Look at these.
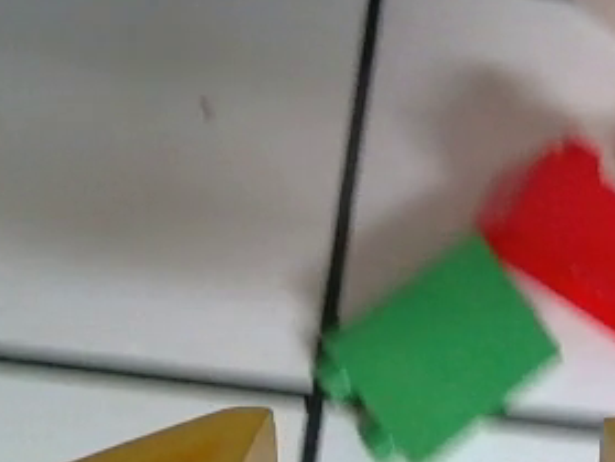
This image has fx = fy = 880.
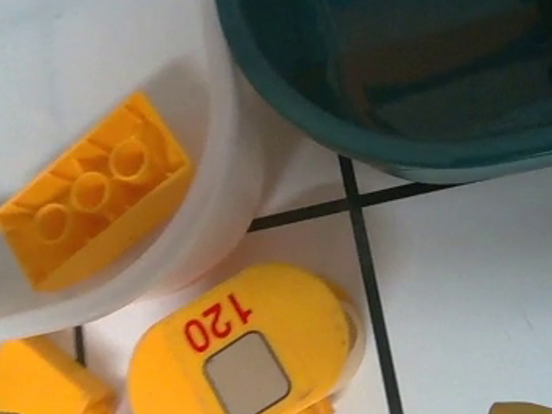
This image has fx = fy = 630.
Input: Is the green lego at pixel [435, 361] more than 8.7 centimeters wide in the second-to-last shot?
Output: Nope.
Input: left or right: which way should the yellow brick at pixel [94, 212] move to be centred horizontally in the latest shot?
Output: Right.
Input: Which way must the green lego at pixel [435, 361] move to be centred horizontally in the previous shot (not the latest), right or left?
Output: Left.
